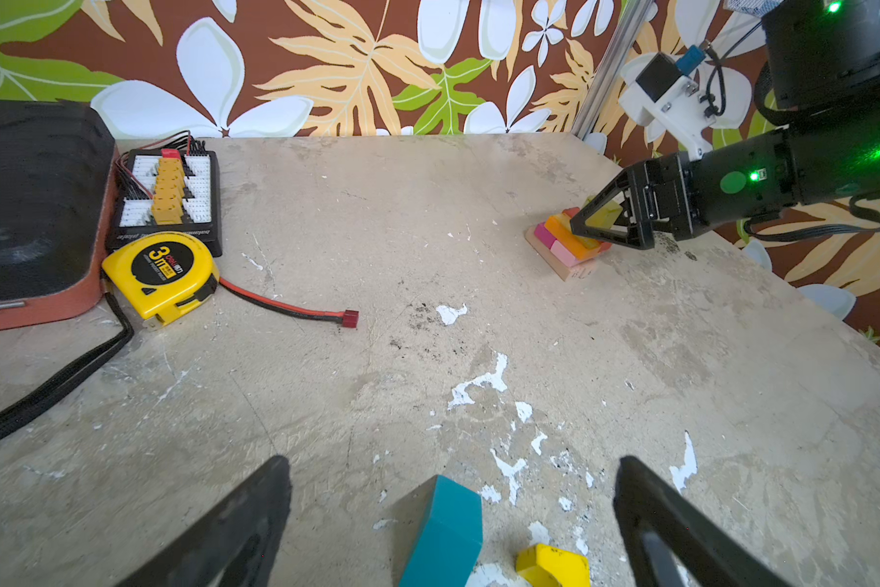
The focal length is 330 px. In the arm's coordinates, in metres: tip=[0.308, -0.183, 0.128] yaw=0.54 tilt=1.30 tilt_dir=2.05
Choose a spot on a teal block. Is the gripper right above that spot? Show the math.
Teal block: at (443, 529)
Spot straight below the gripper: (399, 569)
Offset right in the image ~ 0.018 m
Offset up in the image ~ 0.010 m
Image right, in the arm's axes = (cos(yaw), sin(yaw)) = (cos(0.54), sin(0.54)) = (0.858, 0.514)
Image up, in the arm's axes = (-sin(yaw), cos(yaw)) = (-0.514, 0.858)
Move = offset right * image right + offset up * image up = 0.018 * (0.858, 0.514) + 0.010 * (-0.514, 0.858) = (0.010, 0.018) m
Goal = tip + move = (0.308, -0.183) + (0.010, 0.018) = (0.318, -0.165) m
Length of the move = sqrt(0.010**2 + 0.018**2) = 0.021 m
Lined up (within 0.02 m)? 0.021 >= 0.02, so no
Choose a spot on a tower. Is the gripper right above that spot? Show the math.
Tower: at (570, 243)
Spot straight below the gripper: (399, 569)
Offset right in the image ~ 0.153 m
Offset up in the image ~ 0.258 m
Image right, in the arm's axes = (cos(yaw), sin(yaw)) = (cos(0.54), sin(0.54)) = (0.858, 0.514)
Image up, in the arm's axes = (-sin(yaw), cos(yaw)) = (-0.514, 0.858)
Move = offset right * image right + offset up * image up = 0.153 * (0.858, 0.514) + 0.258 * (-0.514, 0.858) = (-0.001, 0.300) m
Goal = tip + move = (0.308, -0.183) + (-0.001, 0.300) = (0.307, 0.117) m
Length of the move = sqrt((-0.001)**2 + 0.300**2) = 0.300 m
Lined up (within 0.02 m)? 0.300 >= 0.02, so no
